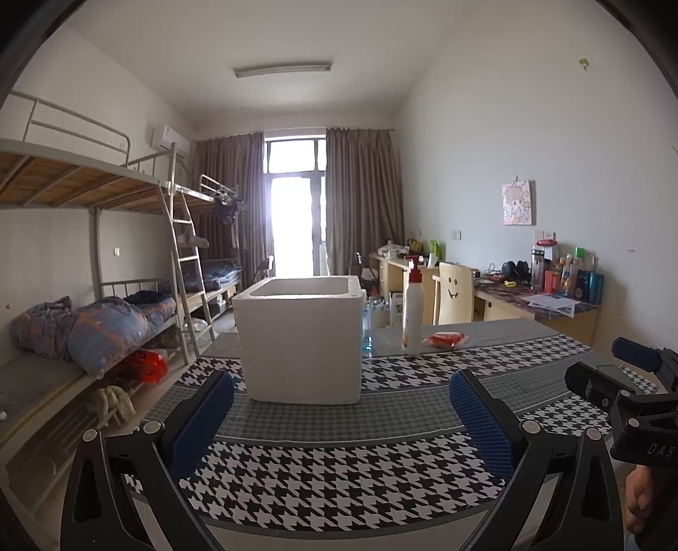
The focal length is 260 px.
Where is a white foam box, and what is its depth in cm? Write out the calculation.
Position in the image: (301, 339)
Edge pixels: (237, 340), (362, 340)
Apparent span = 362 - 237 = 125 px
Real span ≈ 16.6 cm
Distance from the camera = focal length × real span / apparent span = 260 × 16.6 / 125 = 34.5 cm
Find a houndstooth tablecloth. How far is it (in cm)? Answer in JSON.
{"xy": [339, 479], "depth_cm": 21.8}
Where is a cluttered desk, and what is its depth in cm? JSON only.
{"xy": [543, 296], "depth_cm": 94.5}
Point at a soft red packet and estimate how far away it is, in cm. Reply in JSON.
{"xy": [446, 339], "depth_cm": 52.2}
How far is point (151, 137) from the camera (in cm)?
218.3
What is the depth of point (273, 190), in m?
3.747
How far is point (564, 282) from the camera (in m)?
0.951
